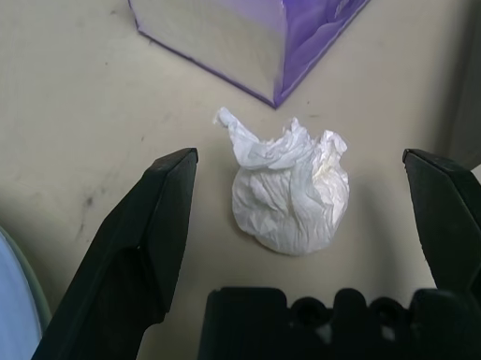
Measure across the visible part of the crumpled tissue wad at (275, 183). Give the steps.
Actual span ≈ 4.4 cm
Opposite edges: (234, 178), (348, 194)
Apparent span = √((348 - 234)² + (194 - 178)²) = 115 px
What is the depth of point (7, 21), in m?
0.213
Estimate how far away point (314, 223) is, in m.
0.127
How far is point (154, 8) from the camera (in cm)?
17.9
